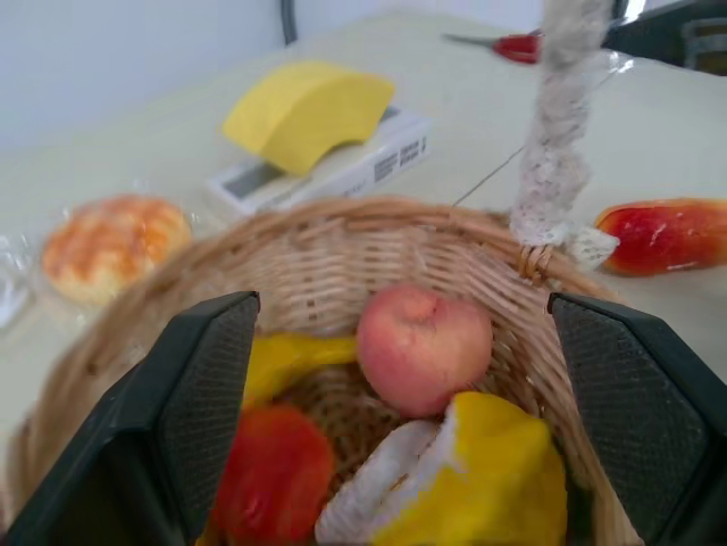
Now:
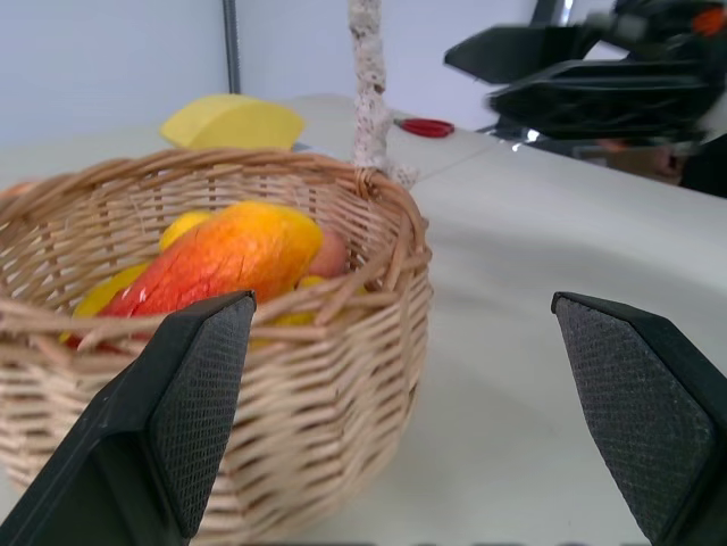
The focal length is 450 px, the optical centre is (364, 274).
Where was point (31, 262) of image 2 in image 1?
hidden
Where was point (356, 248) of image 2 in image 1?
[514, 341]
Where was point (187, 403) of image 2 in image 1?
on the gripper
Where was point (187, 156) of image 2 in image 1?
[277, 222]
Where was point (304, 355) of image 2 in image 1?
out of view
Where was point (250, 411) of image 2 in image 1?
out of view
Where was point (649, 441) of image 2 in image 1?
on the gripper
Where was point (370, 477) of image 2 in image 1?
out of view
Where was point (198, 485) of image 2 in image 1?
on the gripper
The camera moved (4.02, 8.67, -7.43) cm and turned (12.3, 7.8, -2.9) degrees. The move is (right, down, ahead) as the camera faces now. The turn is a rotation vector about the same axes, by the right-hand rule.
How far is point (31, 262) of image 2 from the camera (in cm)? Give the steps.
Same point in image 1: hidden, so can't triangulate
Depth by eye ≈ 20.8 cm
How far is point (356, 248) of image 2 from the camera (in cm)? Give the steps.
Same point in image 1: (514, 341)
Lens distortion: small
With the camera's turn undone = (514, 341) rotated by (-12.3, -7.8, 2.9) degrees = (449, 447)
Disparity in y = 447 − 248 = 199 px
Pixels from centre = 447 − 274 = 173 px
Depth = (focal length × move down − pixels from centre × move ahead) / disparity = (450 × 8.67 − 173 × (-7.43)) / 199 = (3901.5 − (-1285.39)) / 199 = 5186.89 / 199 = 26.1 cm
